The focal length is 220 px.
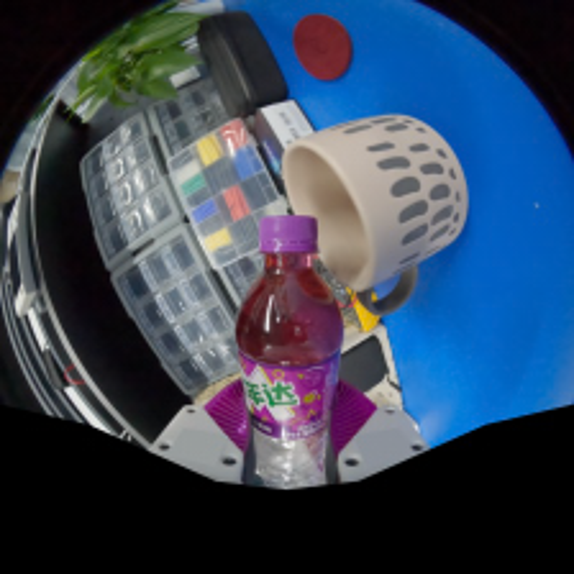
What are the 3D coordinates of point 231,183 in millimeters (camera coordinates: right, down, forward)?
(-76, -140, 277)

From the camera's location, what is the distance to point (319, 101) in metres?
0.174

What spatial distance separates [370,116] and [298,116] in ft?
0.365

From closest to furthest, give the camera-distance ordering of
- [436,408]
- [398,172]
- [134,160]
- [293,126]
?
1. [398,172]
2. [293,126]
3. [436,408]
4. [134,160]

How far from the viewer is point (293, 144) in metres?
0.096

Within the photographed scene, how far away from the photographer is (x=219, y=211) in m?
0.290

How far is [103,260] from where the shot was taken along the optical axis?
298mm

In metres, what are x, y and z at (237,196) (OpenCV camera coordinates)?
(-0.069, -0.122, 0.283)

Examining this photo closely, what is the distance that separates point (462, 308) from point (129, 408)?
1.506ft

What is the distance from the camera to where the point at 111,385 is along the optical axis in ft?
0.788

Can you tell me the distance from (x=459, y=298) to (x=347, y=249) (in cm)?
11.0

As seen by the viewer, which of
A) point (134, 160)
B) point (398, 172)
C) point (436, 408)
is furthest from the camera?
point (134, 160)

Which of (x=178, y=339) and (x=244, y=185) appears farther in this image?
(x=178, y=339)

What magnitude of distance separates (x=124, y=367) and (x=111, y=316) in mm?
112

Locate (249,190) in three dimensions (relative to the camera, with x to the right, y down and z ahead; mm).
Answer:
(-51, -128, 280)

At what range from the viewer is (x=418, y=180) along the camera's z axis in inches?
3.10

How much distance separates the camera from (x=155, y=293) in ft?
1.090

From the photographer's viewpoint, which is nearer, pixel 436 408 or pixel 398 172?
pixel 398 172

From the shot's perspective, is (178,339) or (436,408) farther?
(178,339)

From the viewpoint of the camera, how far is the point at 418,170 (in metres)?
0.078

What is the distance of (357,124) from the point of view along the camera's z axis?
0.088 m

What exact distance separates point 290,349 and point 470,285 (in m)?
0.149

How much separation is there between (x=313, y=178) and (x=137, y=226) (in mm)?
319
